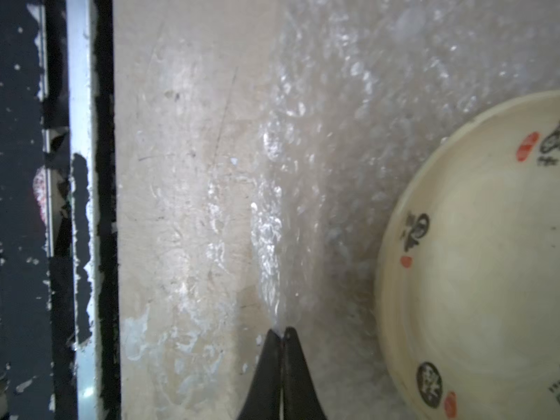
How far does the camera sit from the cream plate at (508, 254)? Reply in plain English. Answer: It's about 11.8 centimeters away.
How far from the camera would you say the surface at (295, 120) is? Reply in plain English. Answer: The depth is 10.5 centimeters.
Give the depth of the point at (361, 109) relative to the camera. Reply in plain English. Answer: 10.7 centimeters.
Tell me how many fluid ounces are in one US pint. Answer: 16 US fluid ounces
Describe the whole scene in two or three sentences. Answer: A cream plate with small red and black decorations sits on the right, on a pale surface with a shiny, crinkled, translucent look. A dark strip with worn, light-coloured lines runs down the left edge. The dark tip of a gripper points in from the bottom.
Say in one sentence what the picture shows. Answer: The picture shows a decorated cream dish on a shiny, mottled pale surface, with a dark gripper tip reaching in from below.
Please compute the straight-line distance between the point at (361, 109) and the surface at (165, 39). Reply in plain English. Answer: Roughly 8.9 centimeters in a straight line.
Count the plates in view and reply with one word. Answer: One
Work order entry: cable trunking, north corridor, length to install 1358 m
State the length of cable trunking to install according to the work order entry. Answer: The length to install is 1358 m.
